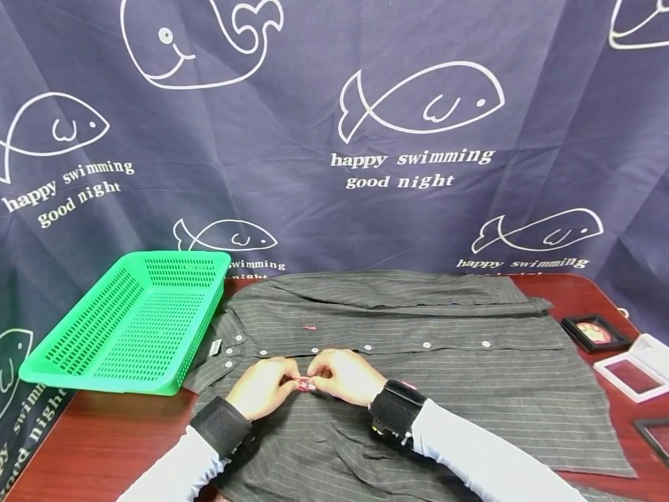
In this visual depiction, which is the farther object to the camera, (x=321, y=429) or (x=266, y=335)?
(x=266, y=335)

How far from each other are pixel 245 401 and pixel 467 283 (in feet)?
1.65

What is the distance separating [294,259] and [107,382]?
0.43 meters

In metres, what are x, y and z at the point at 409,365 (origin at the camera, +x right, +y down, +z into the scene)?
(0.125, 0.216, 0.574)

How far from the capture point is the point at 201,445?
38.4 cm

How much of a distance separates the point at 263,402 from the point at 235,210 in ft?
1.28

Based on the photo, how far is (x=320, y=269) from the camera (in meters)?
0.77

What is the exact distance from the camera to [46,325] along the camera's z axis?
0.52 metres

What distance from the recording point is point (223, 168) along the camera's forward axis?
1.862 ft

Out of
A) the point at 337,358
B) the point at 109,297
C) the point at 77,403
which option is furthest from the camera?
the point at 109,297

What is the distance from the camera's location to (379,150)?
21.59 inches

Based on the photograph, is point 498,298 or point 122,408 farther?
point 498,298

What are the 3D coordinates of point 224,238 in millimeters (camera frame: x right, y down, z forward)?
(-245, -31, 706)

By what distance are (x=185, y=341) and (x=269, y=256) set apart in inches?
11.08

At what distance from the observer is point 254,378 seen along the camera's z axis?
45.5 centimetres

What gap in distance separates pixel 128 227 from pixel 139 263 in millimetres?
100

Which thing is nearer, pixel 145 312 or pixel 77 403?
pixel 77 403

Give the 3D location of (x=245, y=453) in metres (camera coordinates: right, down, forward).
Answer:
(-0.127, 0.322, 0.458)

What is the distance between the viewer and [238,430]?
15.57 inches

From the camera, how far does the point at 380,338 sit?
0.63 m

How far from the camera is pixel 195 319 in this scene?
0.55 metres

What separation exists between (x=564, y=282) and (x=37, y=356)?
3.423ft

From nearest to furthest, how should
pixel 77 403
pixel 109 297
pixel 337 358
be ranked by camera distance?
pixel 337 358, pixel 77 403, pixel 109 297
